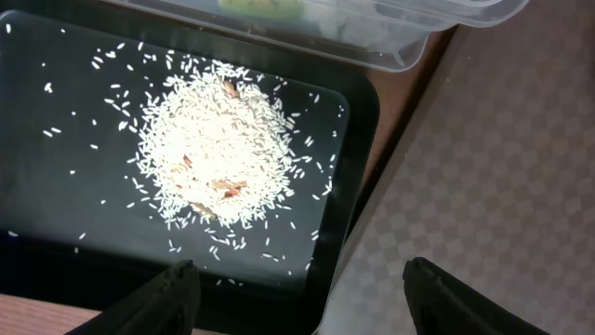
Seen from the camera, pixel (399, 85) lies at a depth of 21.9 cm.
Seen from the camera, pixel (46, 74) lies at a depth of 20.7 cm.
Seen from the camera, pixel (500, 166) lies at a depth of 23.3 cm.
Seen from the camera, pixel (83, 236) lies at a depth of 22.7 cm.
